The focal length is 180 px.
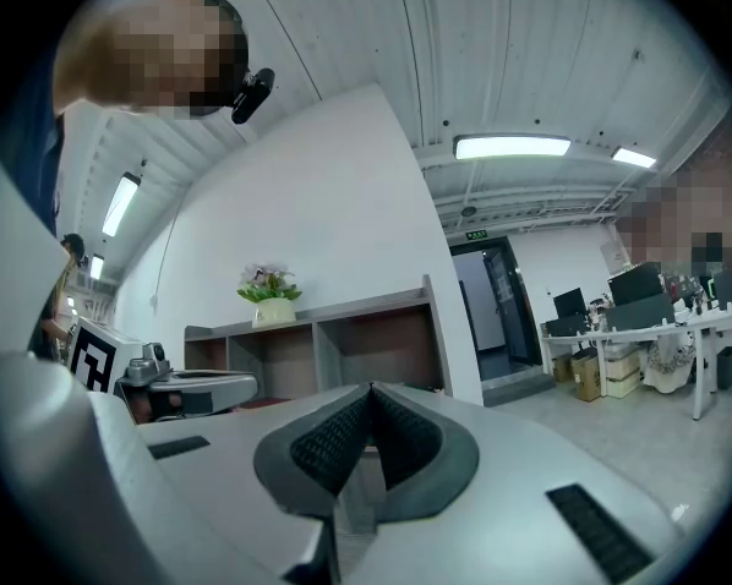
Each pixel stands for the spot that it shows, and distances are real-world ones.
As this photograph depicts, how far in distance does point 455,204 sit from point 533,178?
1253mm

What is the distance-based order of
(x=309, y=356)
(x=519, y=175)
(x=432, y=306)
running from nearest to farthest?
(x=432, y=306), (x=309, y=356), (x=519, y=175)

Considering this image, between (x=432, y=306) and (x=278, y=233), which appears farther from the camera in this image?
(x=278, y=233)

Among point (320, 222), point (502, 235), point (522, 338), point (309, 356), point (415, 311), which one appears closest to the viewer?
point (415, 311)

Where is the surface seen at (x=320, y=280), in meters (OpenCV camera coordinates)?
(-0.146, -0.037, 0.581)

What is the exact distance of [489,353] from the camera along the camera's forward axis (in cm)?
316.4

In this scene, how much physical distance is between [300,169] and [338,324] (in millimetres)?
778

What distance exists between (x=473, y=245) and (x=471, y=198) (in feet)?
4.176

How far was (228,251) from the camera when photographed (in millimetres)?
772

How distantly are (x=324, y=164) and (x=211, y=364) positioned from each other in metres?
0.979

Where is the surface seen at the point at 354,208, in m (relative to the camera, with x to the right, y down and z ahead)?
(-0.042, -0.294, 0.617)

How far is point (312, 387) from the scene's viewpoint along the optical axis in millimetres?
498

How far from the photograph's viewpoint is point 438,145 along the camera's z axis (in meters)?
1.504

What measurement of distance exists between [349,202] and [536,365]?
371.8cm

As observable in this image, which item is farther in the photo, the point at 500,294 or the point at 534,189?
the point at 500,294

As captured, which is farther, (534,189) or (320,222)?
(534,189)

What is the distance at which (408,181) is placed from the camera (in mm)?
589

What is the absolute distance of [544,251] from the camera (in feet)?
8.530

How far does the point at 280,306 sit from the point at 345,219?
35.6cm

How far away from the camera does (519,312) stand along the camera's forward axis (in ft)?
8.656

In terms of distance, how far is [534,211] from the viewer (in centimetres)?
247.8

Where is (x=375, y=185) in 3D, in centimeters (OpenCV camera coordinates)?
(3.0, -39.1, 62.1)

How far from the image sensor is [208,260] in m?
0.817
